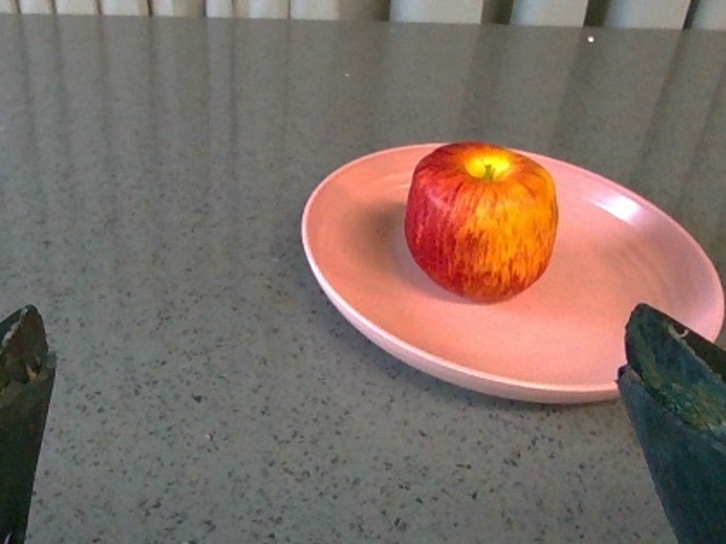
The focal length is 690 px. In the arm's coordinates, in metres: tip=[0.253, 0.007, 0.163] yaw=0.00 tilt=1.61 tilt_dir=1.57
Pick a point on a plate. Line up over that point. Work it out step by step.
Plate: at (574, 325)
Where the gripper would land: below the picture
Gap right in the picture ≈ 0.143 m
Gap up in the picture ≈ 0.168 m
Picture right, in the arm's axes = (cos(yaw), sin(yaw)) = (cos(0.00), sin(0.00)) = (1.000, 0.000)
Picture up, in the arm's axes = (-sin(yaw), cos(yaw)) = (0.000, 1.000)
Move = gap right · picture right + gap up · picture up = 0.143 · (1.000, 0.000) + 0.168 · (0.000, 1.000) = (0.143, 0.168) m
Target = tip + move = (0.253, 0.007) + (0.143, 0.168) = (0.396, 0.175) m
Length of the move = √(0.143² + 0.168²) = 0.221 m
Lined up to begin with (within 0.02 m)? 0.221 ≥ 0.02, so no
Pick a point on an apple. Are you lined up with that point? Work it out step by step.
Apple: at (483, 221)
Where the gripper would land: below the picture
Gap right in the picture ≈ 0.091 m
Gap up in the picture ≈ 0.171 m
Picture right, in the arm's axes = (cos(yaw), sin(yaw)) = (cos(0.00), sin(0.00)) = (1.000, 0.000)
Picture up, in the arm's axes = (-sin(yaw), cos(yaw)) = (0.000, 1.000)
Move = gap right · picture right + gap up · picture up = 0.091 · (1.000, 0.000) + 0.171 · (0.000, 1.000) = (0.091, 0.171) m
Target = tip + move = (0.253, 0.007) + (0.091, 0.171) = (0.344, 0.178) m
Length of the move = √(0.091² + 0.171²) = 0.194 m
Lined up (within 0.02 m)? 0.194 ≥ 0.02, so no
